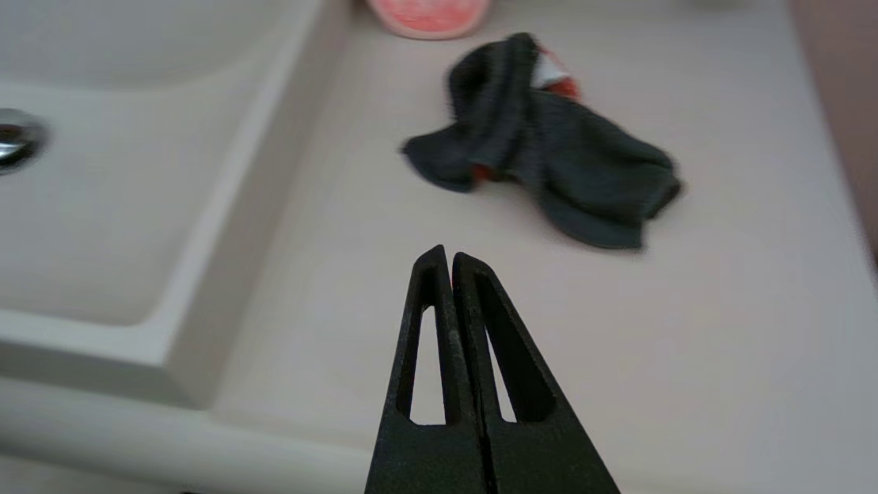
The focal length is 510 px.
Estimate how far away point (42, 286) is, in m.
0.362
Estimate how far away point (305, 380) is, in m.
0.286
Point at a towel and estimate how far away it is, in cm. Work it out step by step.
Position in the image: (542, 150)
Edge pixels: (446, 86), (647, 221)
Size in the image = √((647 − 446)² + (221 − 86)²) = 242 px
Physical size ≈ 16.7 cm
Depth = focal length × physical size / size in the image = 510 × 16.7 / 242 = 35.2 cm
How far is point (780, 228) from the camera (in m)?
0.324
